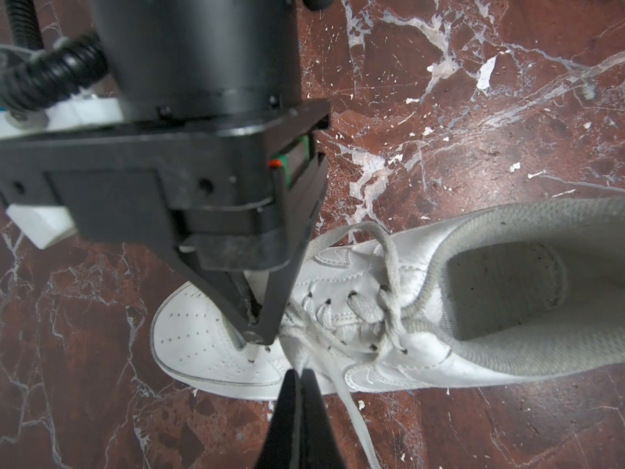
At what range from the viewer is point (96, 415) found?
0.232 meters

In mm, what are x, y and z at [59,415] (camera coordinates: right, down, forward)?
(-239, 159, 238)

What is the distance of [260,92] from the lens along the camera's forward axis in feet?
0.220

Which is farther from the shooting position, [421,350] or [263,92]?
[421,350]

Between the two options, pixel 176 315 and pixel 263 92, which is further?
pixel 176 315

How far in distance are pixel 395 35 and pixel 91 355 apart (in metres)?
0.388

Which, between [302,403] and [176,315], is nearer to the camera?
[302,403]

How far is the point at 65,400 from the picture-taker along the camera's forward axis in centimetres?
23.8

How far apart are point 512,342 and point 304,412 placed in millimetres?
106

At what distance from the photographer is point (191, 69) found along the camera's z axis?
60 millimetres

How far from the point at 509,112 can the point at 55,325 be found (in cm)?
44.2

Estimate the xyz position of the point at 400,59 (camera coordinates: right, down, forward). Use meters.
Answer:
(0.074, -0.139, 0.226)

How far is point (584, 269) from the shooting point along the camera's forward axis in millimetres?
141

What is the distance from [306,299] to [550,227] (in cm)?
11.2

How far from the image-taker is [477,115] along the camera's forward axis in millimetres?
212

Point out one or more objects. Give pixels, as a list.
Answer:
- white sneaker (475,324)
- laces (350,400)

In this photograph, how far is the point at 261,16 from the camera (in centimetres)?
6.2

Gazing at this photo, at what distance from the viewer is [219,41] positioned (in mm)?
59
